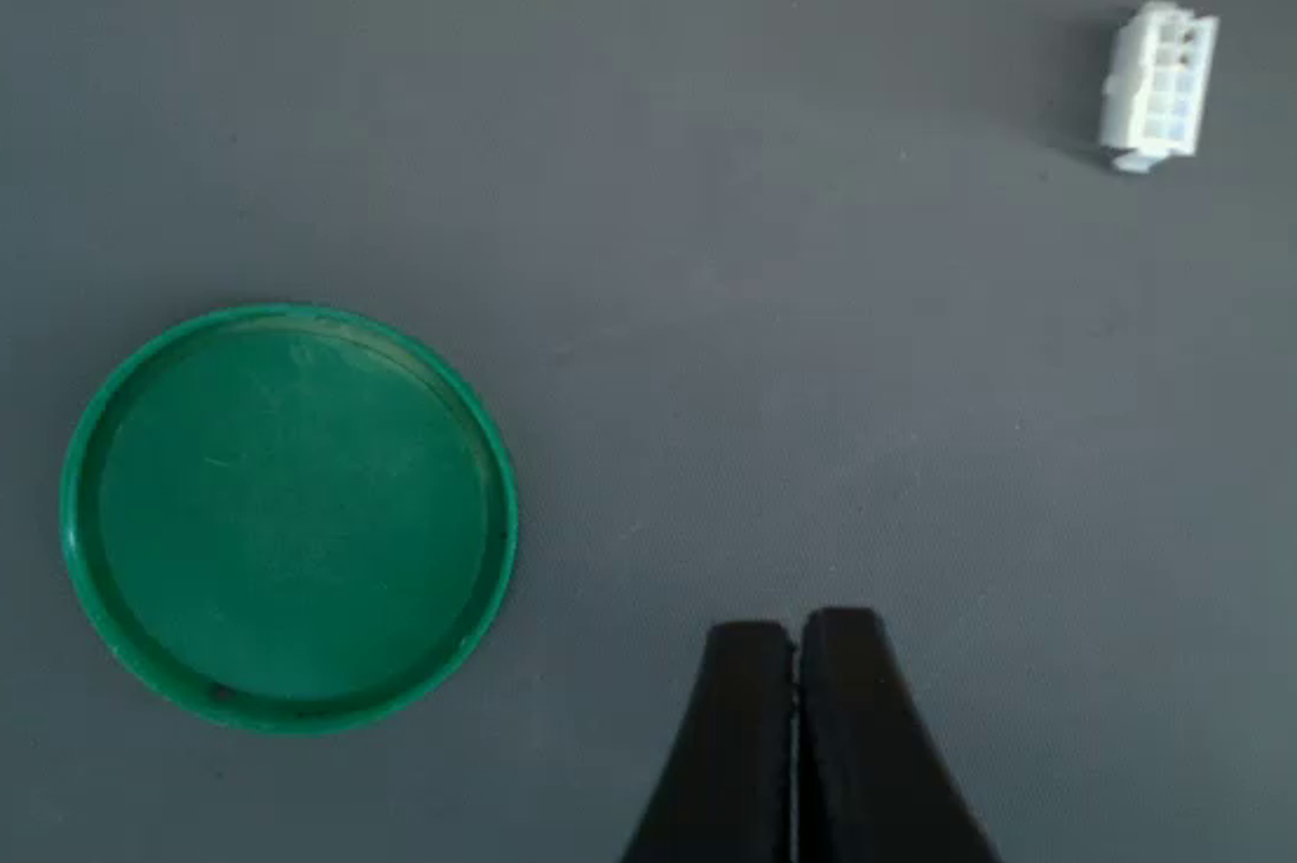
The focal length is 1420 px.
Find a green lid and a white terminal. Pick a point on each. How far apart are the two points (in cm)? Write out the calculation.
Green lid: pixel (289, 493), depth ≈ 28.6 cm
White terminal: pixel (1164, 48), depth ≈ 25.6 cm
Gap across the image ≈ 18.5 cm
Depth gap = 28.6 - 25.6 = 3.0 cm
Total distance = √(gap across the image² + depth gap²) = √(18.5² + 3.0²) = 18.7 cm
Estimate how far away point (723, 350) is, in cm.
28.6
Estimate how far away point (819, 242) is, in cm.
28.3
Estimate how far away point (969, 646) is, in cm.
29.4
